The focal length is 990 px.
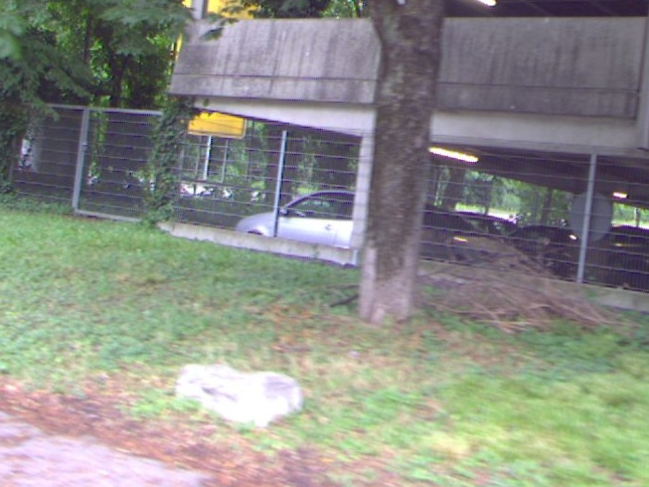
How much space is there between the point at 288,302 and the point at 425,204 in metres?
1.82

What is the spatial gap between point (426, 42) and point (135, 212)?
13.3 metres

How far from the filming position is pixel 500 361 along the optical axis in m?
7.21

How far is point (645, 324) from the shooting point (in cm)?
900

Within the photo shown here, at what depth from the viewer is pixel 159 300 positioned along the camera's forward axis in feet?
29.6

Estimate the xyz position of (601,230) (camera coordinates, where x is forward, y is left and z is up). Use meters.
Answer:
(11.80, -3.38, 0.15)

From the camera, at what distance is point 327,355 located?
23.6ft

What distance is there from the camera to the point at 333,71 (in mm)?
14355

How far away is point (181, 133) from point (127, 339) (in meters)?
9.45

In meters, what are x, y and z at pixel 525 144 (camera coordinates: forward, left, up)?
(12.52, -2.59, 1.23)

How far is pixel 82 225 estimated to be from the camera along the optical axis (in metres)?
15.7

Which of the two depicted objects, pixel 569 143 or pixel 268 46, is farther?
pixel 268 46

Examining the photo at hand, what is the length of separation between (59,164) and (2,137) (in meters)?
4.53

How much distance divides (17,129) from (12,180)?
92cm

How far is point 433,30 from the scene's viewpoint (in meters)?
7.94

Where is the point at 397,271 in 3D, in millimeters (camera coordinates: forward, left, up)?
(8005, -609, -209)

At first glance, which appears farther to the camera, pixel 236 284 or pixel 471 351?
pixel 236 284

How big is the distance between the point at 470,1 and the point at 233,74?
5678 millimetres

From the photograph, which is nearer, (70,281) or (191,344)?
(191,344)

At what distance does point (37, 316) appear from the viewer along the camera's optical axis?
323 inches

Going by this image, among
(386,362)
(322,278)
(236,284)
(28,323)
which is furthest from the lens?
(322,278)

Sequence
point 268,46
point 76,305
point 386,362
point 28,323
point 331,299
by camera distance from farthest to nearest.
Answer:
point 268,46 > point 331,299 > point 76,305 > point 28,323 > point 386,362

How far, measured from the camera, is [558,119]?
12255 mm
